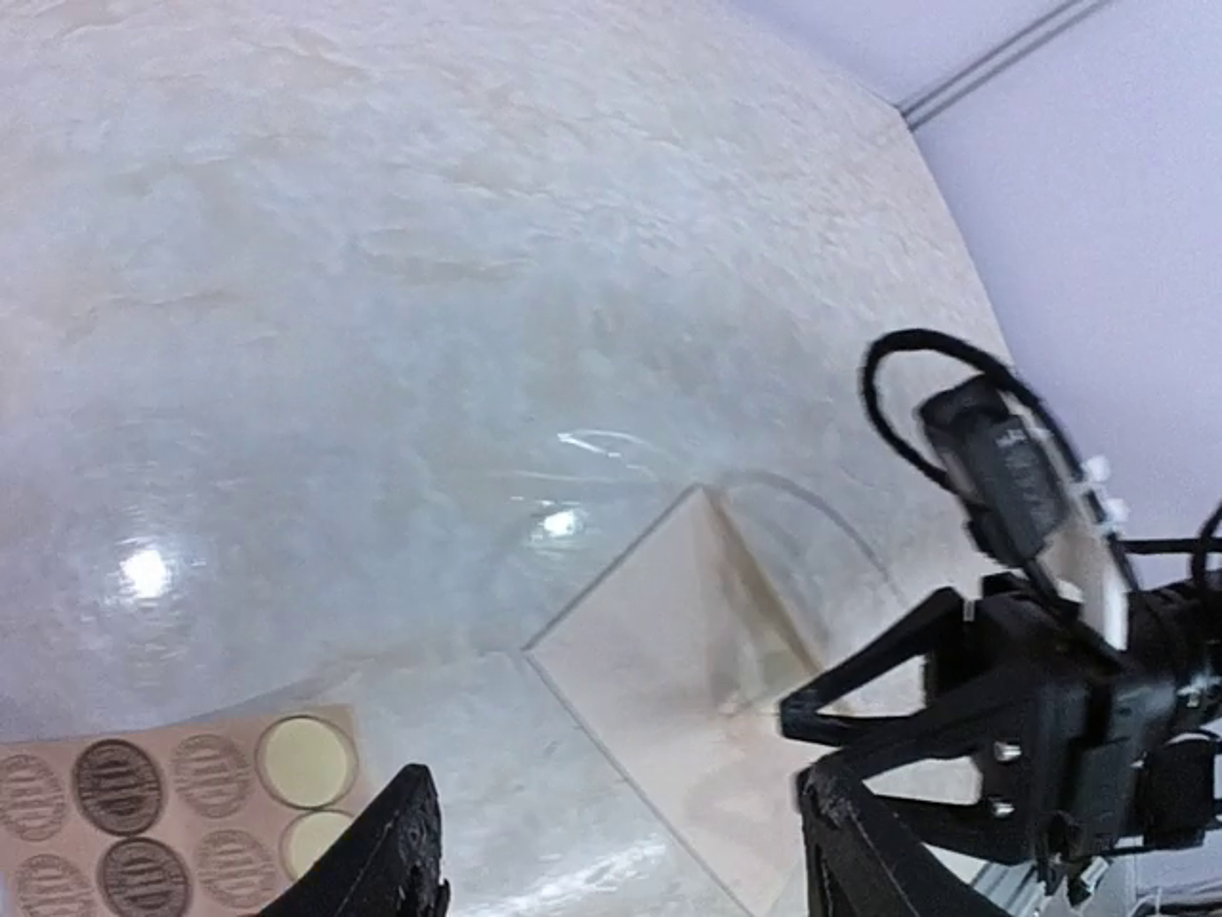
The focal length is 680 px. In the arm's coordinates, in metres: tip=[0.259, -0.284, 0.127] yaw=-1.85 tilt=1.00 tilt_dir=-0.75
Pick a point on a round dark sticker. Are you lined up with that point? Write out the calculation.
Round dark sticker: pixel (117, 782)
Where the gripper would land, going straight down: (393, 755)
Offset right in the image: about -0.084 m
Offset up in the image: about -0.017 m
Image right, in the arm's axes = (cos(yaw), sin(yaw)) = (cos(-1.85), sin(-1.85)) = (-0.276, -0.961)
Image up, in the arm's axes = (-sin(yaw), cos(yaw)) = (0.961, -0.276)
Move = offset right * image right + offset up * image up = -0.084 * (-0.276, -0.961) + (-0.017) * (0.961, -0.276) = (0.007, 0.085) m
New position = tip + move = (0.259, -0.284) + (0.007, 0.085) = (0.266, -0.199) m
Length of the move = sqrt(0.007^2 + 0.085^2) = 0.085 m
Lined up (within 0.02 m)? 0.085 >= 0.02, so no
